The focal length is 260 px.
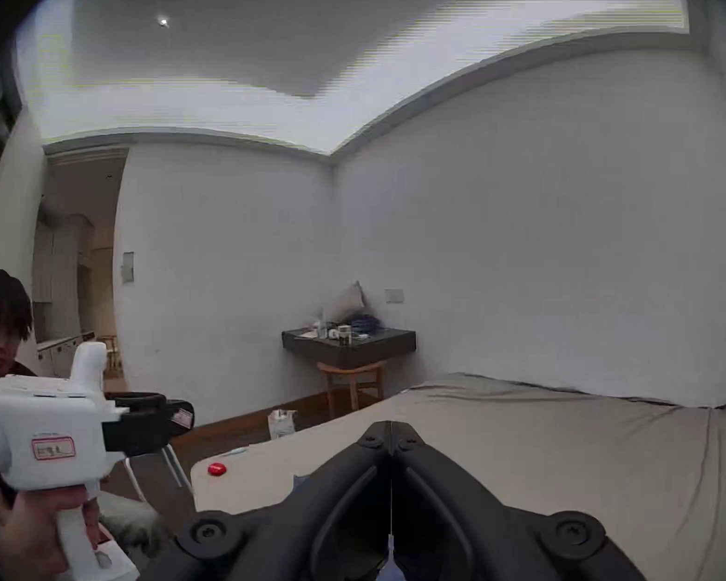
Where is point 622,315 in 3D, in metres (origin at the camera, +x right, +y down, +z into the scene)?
(1.149, 0.081, 0.785)

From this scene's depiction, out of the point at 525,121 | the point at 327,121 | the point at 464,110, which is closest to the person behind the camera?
the point at 525,121

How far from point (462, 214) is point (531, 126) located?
2.219ft

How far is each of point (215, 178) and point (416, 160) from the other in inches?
62.89

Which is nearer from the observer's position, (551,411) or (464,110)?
(551,411)

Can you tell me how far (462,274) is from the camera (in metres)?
1.488

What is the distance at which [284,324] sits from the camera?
218.2cm

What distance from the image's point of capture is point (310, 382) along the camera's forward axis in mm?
2290

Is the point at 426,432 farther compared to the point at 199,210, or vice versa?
the point at 199,210

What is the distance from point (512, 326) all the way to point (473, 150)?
106.4 centimetres

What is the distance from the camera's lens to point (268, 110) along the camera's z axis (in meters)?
1.764

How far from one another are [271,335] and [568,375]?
2.104m

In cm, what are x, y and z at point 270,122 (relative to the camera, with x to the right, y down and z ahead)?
(-81.4, -144.3, 190.6)

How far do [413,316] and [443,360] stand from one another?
0.374 meters

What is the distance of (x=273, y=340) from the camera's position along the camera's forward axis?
211.7 cm

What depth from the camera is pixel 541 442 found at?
0.651 meters

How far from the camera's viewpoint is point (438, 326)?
1.640m

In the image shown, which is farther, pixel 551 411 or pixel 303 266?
pixel 303 266

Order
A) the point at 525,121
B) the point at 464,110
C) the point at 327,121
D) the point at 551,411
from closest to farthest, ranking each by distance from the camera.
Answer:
1. the point at 551,411
2. the point at 525,121
3. the point at 464,110
4. the point at 327,121

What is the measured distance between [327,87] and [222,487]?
231.7 cm

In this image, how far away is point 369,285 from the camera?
2.179 metres

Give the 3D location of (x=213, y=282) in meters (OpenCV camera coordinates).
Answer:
(-1.161, -0.080, 1.864)

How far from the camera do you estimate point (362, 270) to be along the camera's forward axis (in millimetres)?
2238
